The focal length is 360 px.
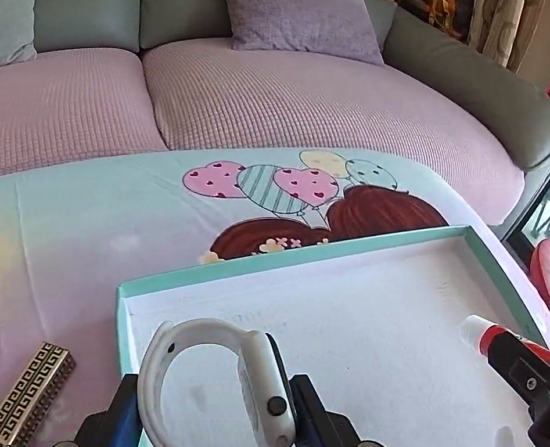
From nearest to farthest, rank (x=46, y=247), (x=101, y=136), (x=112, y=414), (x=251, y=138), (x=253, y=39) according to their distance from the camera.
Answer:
(x=112, y=414), (x=46, y=247), (x=101, y=136), (x=251, y=138), (x=253, y=39)

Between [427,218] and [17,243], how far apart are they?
36.3 cm

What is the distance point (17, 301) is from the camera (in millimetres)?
184

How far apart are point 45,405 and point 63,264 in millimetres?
105

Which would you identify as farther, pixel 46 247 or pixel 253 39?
pixel 253 39

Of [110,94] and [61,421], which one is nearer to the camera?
[61,421]

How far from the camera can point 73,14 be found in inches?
24.78

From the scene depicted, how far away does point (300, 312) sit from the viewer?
221 mm

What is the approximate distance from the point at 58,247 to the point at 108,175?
0.313ft

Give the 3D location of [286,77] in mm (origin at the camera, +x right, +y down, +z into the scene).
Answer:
(27, -249, 572)

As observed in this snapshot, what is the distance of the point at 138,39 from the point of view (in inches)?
29.99

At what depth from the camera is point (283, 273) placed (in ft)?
0.745

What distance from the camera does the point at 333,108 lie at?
1.689ft

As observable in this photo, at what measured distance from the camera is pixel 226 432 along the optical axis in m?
0.158

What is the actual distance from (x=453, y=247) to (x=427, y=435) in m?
0.173

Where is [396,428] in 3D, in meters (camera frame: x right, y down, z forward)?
(0.077, 0.115, 0.177)

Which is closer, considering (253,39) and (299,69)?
(299,69)

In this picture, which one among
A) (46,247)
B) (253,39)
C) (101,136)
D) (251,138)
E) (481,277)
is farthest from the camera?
(253,39)

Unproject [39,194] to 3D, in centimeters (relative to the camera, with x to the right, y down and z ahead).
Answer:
(-20.0, -3.4, 26.2)

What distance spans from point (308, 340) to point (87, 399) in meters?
0.134

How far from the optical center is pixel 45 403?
13.8cm

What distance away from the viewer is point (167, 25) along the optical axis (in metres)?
0.750

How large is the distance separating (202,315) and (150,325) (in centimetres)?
3.2
